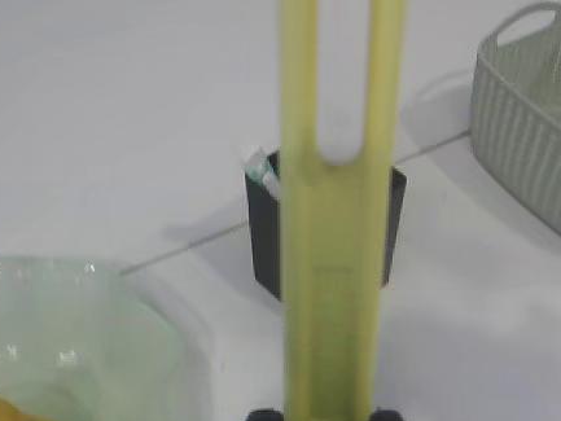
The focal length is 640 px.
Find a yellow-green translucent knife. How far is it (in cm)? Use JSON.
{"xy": [333, 210], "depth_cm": 8.9}
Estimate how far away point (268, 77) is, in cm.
62.0
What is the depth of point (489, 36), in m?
0.503
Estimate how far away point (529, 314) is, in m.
0.461
